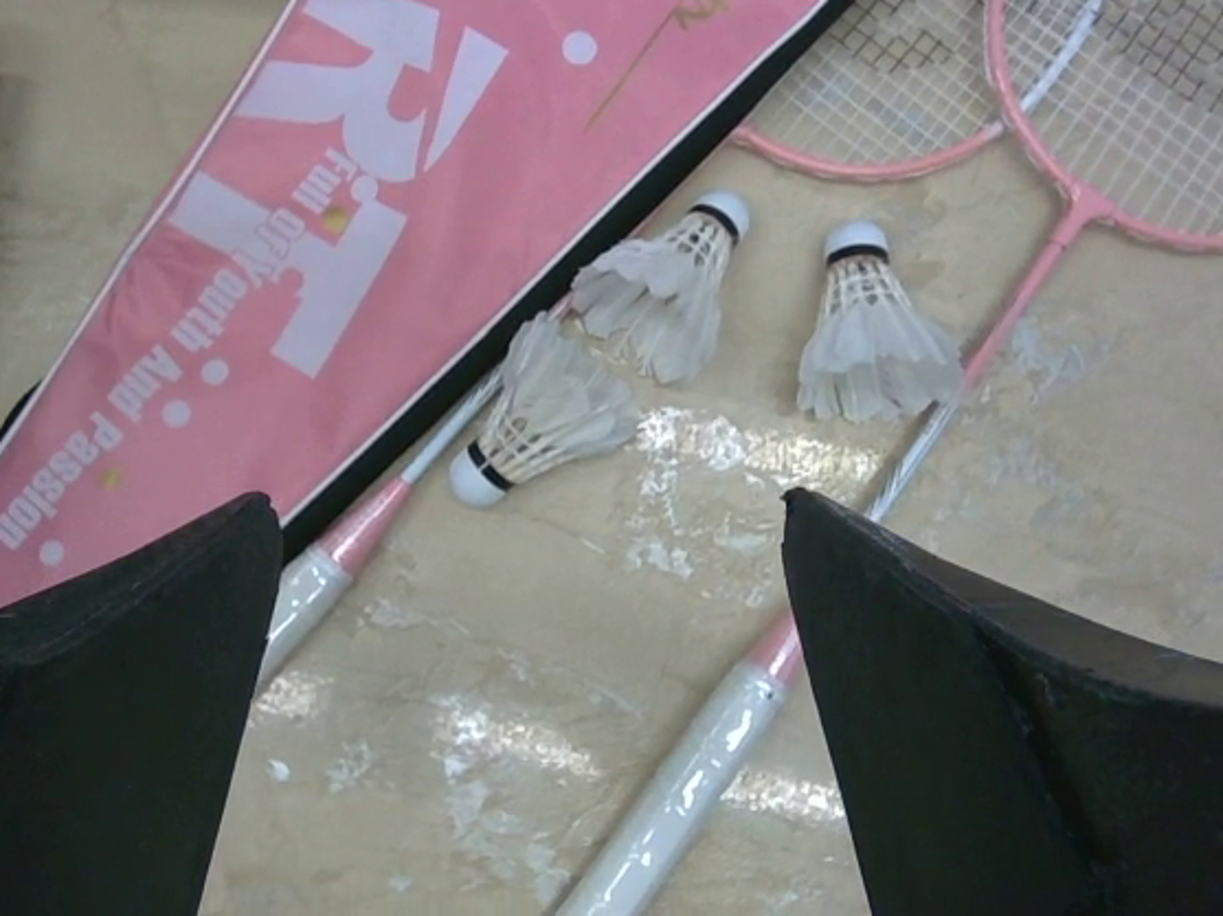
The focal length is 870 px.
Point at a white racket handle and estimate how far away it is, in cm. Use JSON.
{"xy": [640, 855], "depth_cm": 34.5}
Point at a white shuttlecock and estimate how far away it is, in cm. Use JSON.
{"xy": [879, 361], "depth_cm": 34.3}
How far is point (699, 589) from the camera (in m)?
0.376
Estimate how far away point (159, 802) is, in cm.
10.1
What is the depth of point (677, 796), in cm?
34.8
